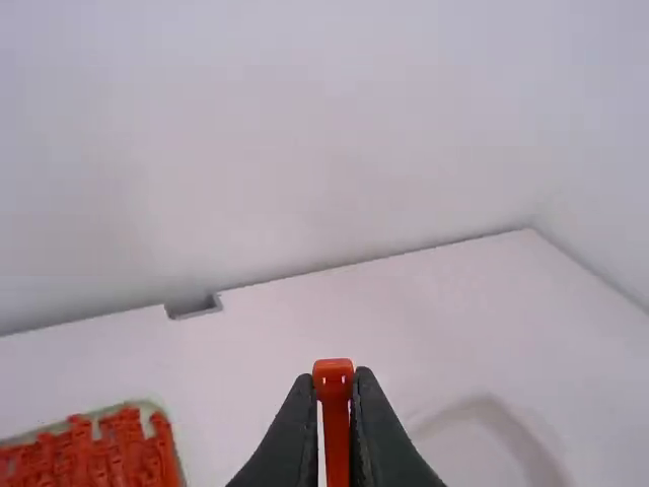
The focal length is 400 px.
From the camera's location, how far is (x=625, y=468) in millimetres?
471

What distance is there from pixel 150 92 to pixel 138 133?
4.0 centimetres

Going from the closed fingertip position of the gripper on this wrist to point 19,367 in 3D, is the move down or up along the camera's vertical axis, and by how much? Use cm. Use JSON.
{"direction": "down", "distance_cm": 8.0}

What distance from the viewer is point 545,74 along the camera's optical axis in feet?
2.07

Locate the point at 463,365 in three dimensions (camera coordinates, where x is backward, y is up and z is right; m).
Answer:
(-0.535, -0.160, 0.177)

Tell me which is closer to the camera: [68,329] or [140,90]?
[140,90]

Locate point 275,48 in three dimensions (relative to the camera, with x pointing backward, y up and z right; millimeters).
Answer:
(-380, 192, -56)

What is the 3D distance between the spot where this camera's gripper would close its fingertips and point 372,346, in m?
0.44

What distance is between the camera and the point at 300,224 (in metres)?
0.55

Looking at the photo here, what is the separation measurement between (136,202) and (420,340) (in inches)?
15.57

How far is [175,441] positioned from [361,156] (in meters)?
0.39

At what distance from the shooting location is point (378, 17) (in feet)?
1.36

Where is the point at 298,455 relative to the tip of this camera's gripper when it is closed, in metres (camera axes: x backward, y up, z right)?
(0.036, 0.003, -0.006)

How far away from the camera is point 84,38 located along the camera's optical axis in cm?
30.0

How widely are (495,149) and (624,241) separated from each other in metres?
0.37

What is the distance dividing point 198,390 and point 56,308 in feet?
0.60

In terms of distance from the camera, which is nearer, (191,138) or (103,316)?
(191,138)

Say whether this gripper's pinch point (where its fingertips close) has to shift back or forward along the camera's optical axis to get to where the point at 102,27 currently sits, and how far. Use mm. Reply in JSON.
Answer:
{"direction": "forward", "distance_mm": 208}

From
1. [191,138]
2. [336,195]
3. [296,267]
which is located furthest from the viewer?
[296,267]

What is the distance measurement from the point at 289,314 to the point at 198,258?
0.14m

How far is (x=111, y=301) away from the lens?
46.0 cm

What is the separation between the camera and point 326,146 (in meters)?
0.49

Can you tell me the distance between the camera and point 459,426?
44.9cm

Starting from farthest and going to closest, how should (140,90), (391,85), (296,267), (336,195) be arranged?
1. (296,267)
2. (336,195)
3. (391,85)
4. (140,90)

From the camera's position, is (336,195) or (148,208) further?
(336,195)

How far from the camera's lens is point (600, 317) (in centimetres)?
72.8

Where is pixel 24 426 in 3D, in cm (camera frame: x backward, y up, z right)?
(-33.6, -15.3, -26.4)
